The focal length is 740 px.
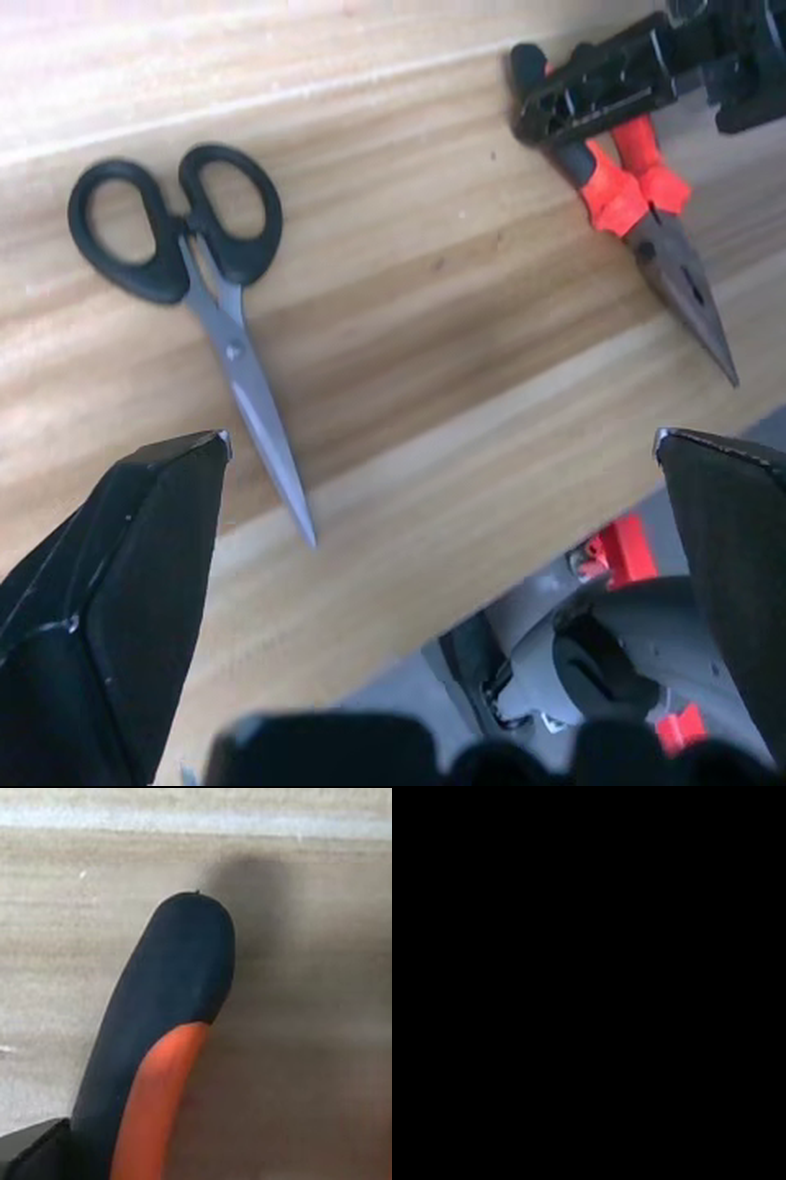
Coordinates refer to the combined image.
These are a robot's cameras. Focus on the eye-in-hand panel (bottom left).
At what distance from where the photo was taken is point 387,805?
113mm

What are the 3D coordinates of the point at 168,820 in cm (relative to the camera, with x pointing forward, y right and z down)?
(11.5, -0.4, -2.4)

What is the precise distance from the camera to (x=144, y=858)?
11.5 centimetres

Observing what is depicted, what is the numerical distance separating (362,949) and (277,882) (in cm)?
1.6

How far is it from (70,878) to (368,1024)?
5.0 centimetres

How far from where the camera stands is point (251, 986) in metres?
0.11

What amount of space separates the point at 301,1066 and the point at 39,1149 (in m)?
0.04

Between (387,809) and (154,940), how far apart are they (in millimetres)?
43

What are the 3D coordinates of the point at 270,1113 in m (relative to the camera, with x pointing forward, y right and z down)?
(0.107, 0.011, 0.019)

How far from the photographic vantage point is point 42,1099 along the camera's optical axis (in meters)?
0.11

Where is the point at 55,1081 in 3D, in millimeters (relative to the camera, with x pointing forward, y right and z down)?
(111, -21, 15)

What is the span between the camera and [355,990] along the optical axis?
11.0 centimetres

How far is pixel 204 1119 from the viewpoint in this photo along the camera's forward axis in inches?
4.24

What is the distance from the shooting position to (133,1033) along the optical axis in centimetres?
9.4

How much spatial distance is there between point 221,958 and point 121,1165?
2.9 centimetres

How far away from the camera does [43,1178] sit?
0.09 metres

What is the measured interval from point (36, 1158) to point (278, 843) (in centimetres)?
5.9

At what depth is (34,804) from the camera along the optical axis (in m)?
0.12
